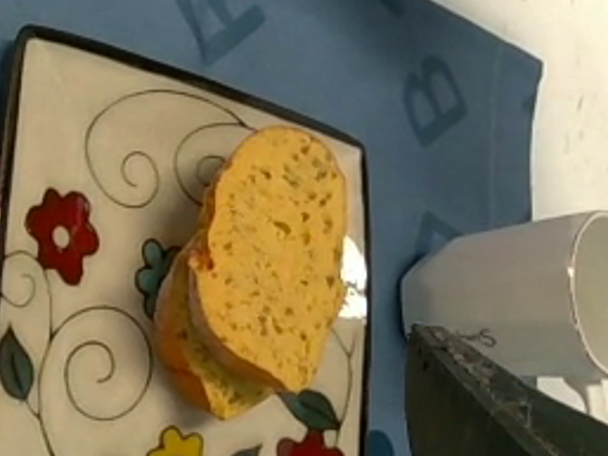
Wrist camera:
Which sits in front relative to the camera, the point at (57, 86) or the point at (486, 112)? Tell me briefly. The point at (57, 86) is closer to the camera.
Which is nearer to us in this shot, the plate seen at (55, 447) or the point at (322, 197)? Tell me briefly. Closer: the plate seen at (55, 447)
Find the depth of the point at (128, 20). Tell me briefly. I'd say 0.419 meters.
